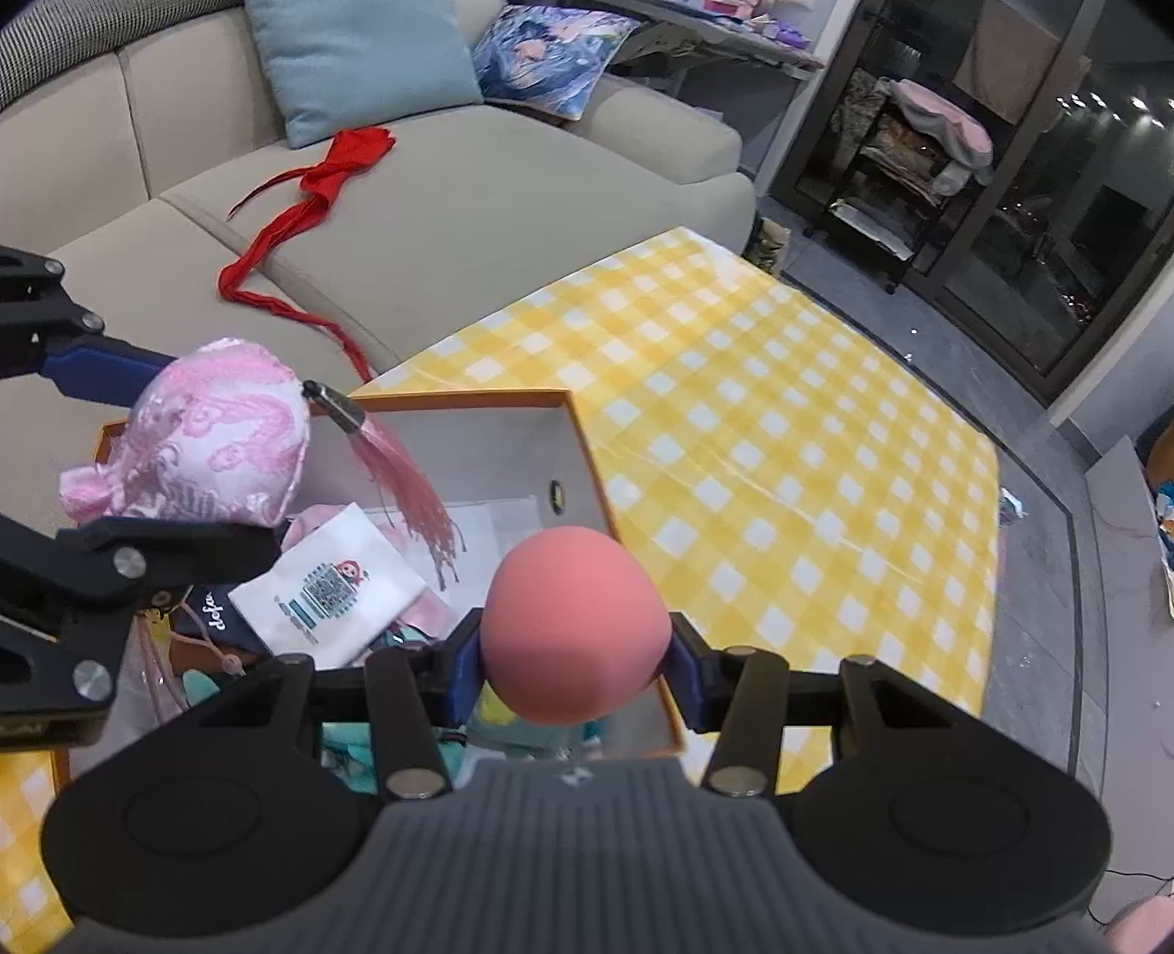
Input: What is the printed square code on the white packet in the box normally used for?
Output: Scanning with a phone to open a link or information.
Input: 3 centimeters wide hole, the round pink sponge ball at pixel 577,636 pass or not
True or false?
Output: False.
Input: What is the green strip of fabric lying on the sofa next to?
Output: The fabric is red, not green; it's near a light blue cushion.
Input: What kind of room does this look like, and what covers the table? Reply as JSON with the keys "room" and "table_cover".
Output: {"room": "living room", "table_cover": "yellow and white checked tablecloth"}
